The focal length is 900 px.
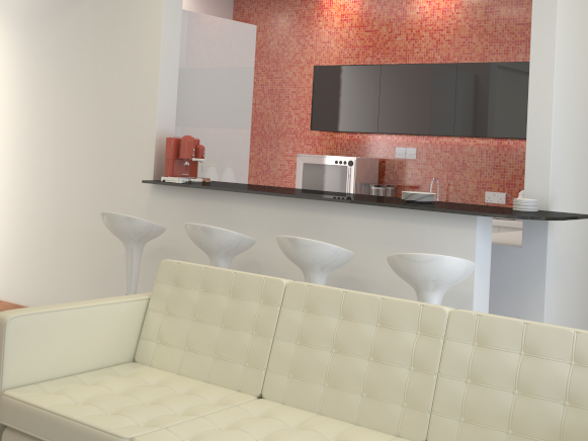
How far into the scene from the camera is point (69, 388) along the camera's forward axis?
12.6 feet

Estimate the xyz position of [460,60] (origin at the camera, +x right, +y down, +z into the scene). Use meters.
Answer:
(1.57, -1.51, 8.34)

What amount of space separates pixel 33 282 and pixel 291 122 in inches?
136

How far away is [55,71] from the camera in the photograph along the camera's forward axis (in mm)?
7131

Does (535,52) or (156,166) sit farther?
(156,166)

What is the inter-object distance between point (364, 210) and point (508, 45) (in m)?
3.46

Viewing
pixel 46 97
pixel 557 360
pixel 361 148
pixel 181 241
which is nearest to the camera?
pixel 557 360

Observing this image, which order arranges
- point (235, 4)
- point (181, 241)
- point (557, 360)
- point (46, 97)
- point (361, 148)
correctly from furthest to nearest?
point (235, 4), point (361, 148), point (46, 97), point (181, 241), point (557, 360)

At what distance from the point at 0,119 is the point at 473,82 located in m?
4.13

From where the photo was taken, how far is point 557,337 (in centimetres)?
318

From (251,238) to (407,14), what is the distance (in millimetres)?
4094

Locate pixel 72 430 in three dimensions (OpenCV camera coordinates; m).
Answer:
(-0.83, 0.78, 3.46)

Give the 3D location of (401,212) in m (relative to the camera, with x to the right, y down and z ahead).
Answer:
(0.62, -0.05, 5.19)

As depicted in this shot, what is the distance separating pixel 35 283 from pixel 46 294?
0.51ft

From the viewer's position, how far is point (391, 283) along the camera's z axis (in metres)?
5.25

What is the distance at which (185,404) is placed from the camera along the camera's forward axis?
3720 mm

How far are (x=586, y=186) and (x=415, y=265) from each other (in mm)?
1839

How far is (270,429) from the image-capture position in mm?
3463

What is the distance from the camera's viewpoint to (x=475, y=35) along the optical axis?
324 inches

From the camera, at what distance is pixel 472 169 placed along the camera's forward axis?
8.32 meters

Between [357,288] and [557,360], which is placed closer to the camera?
[557,360]

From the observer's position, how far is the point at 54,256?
7161 mm

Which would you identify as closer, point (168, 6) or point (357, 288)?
point (357, 288)
